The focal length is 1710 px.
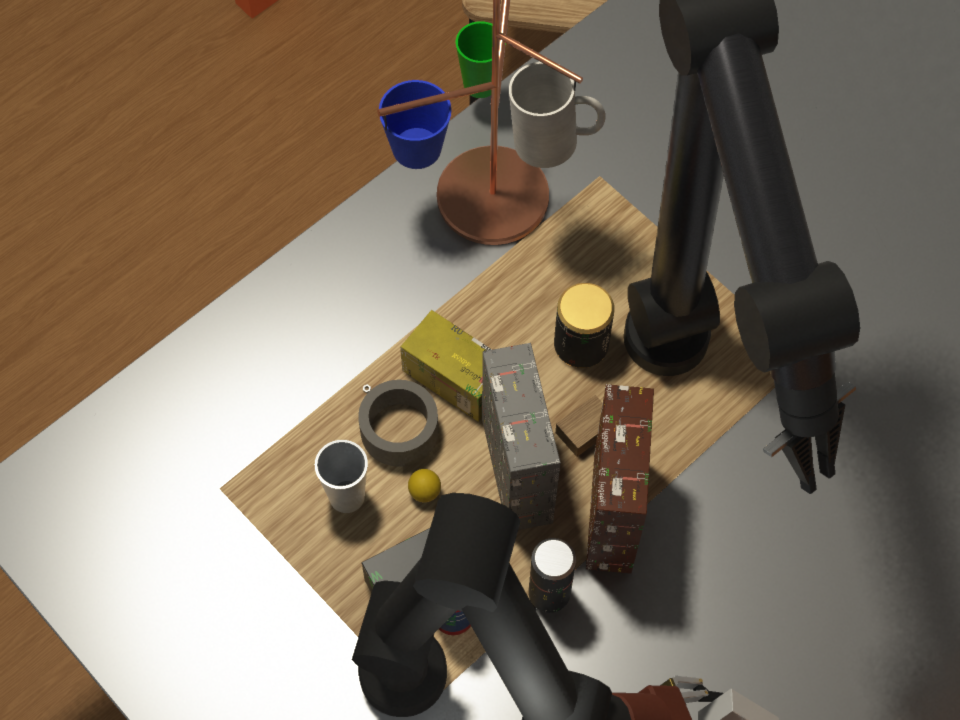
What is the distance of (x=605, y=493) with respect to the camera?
1981mm

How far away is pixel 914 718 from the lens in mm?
2083

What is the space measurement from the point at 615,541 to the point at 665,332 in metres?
0.292

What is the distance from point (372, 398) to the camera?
7.258ft

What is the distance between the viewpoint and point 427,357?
87.01 inches

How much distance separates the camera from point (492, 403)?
206.8 cm

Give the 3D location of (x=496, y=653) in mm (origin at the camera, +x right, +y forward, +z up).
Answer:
(16, 1660, -285)

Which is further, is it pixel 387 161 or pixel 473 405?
pixel 387 161

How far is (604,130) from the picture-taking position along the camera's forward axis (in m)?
2.454

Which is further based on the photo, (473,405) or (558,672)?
(473,405)

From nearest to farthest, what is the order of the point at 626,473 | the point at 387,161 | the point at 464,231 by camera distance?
the point at 626,473, the point at 464,231, the point at 387,161

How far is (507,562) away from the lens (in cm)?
162.9

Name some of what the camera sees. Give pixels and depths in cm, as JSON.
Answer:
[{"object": "box", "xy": [446, 362], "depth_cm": 220.7}]

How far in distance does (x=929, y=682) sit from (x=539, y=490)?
538 millimetres

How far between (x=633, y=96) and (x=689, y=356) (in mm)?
443

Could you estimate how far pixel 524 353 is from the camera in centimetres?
206.8

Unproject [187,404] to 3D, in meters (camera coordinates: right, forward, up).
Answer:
(-0.387, 2.262, -0.059)

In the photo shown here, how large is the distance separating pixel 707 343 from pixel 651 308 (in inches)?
5.27
